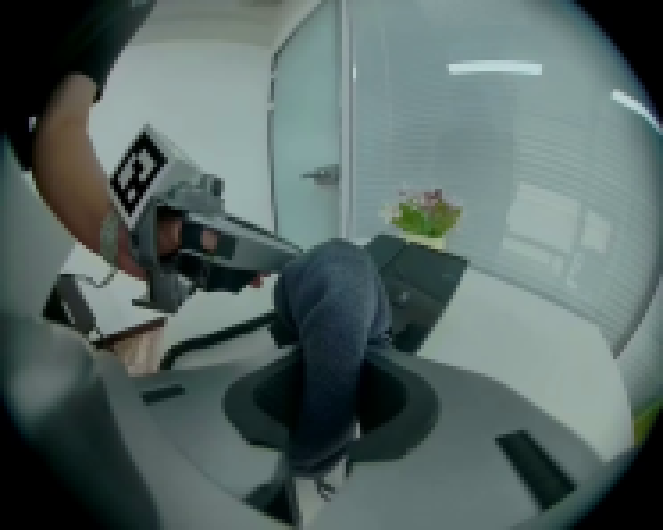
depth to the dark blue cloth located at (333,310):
79 mm.
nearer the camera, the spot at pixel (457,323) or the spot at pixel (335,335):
The spot at pixel (335,335).
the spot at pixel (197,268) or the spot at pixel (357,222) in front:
The spot at pixel (197,268).
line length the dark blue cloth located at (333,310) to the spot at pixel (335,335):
13 mm.
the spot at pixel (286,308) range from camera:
110 mm.
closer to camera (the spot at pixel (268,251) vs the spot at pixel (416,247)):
The spot at pixel (268,251).
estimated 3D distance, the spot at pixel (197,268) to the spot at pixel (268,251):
86 mm.
